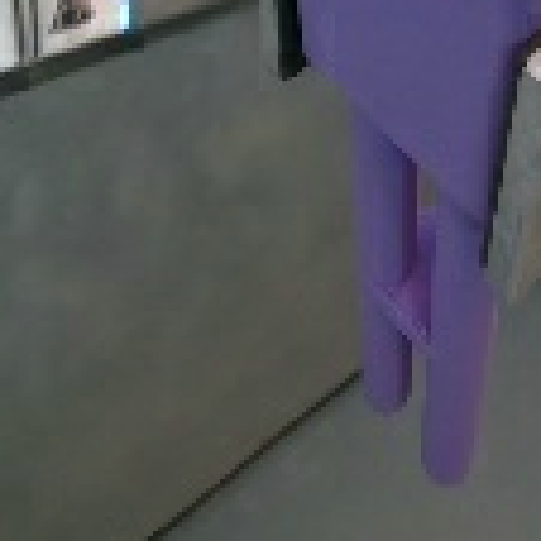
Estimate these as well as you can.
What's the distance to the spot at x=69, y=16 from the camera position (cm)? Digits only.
61.1
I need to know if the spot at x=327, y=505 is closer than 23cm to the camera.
no
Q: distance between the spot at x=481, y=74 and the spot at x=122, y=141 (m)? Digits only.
0.375
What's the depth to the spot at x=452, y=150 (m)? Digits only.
0.126
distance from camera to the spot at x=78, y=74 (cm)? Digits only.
45.8
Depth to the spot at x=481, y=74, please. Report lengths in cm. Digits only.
11.3
